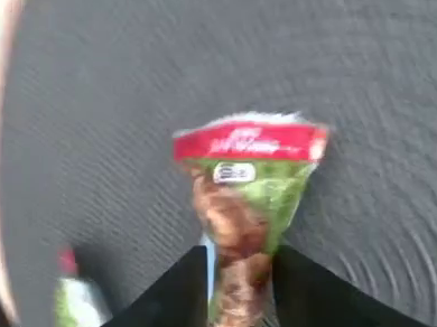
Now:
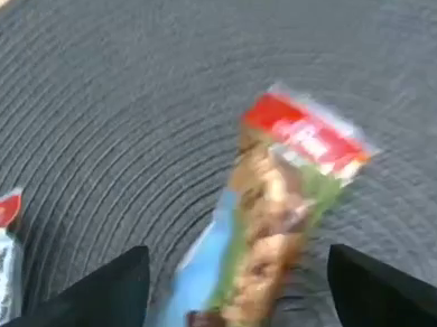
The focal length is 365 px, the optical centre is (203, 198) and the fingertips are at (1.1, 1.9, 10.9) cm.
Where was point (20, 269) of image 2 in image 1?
[101, 295]
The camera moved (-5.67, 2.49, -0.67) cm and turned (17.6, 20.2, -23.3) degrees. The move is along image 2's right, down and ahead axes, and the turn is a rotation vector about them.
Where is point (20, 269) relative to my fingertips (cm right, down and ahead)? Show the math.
Match in image 1: (101, 295)
Lens distortion: small
Corrected for the turn = (101, 295) rotated by (-17.6, -20.2, 23.3) degrees = (-159, 364)
Disparity in x = -159 - 20 = -179 px
Pixels from centre = -159 - 203 = -362 px
Depth = (focal length * move right - pixels from centre * move ahead) / disparity = (365 * (-5.67) - (-362) * (-0.67)) / (-179) = (-2069.55 - 242.54) / (-179) = -2312.09 / (-179) = 12.9 cm
Right of the camera = (x - centre x) * depth / focal length = (20 - 203) * 12.9 / 365 = -6.5 cm
Down from the camera = (y - centre y) * depth / focal length = (269 - 198) * 12.9 / 365 = 2.5 cm
Offset = (right, down, depth) - fingertips = (-6.5, 2.5, 12.9) - (1.1, 1.9, 10.9) = (-7.6, 0.6, 2.0) cm
Between the fingers? no
